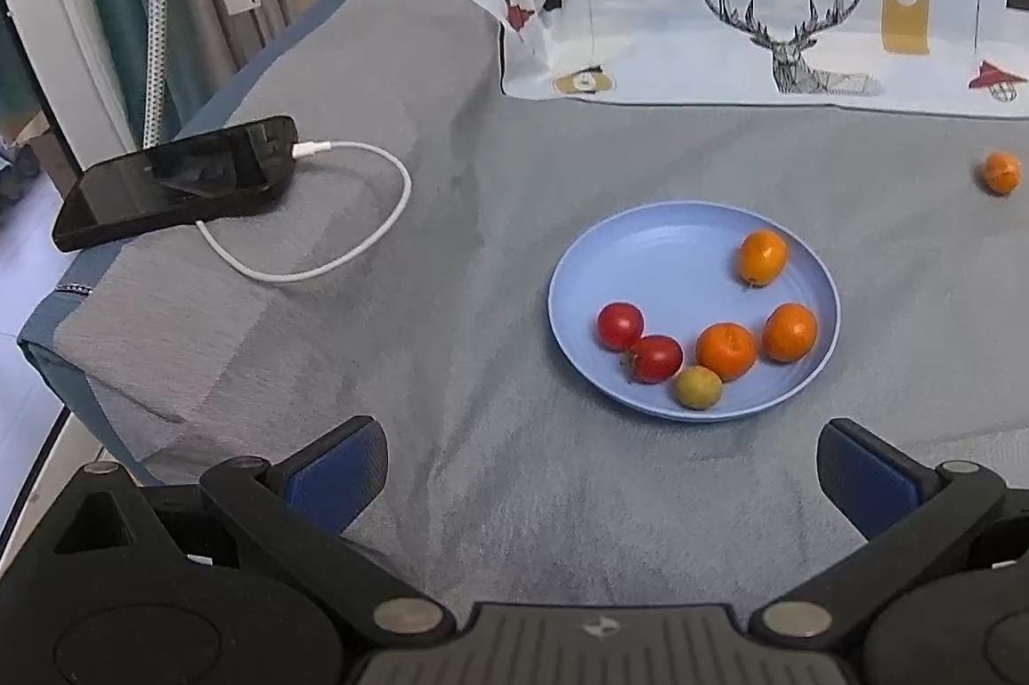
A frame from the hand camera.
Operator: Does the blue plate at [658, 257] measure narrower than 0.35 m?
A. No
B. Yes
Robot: B
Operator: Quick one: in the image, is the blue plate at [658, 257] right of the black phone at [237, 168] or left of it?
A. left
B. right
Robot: B
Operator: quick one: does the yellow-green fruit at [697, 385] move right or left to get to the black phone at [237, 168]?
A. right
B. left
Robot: B
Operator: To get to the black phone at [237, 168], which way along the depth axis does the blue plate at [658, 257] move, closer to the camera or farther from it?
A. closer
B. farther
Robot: A
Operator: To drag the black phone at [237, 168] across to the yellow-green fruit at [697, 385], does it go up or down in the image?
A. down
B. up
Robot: A
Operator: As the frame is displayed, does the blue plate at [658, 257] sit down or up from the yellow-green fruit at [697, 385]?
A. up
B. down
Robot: A
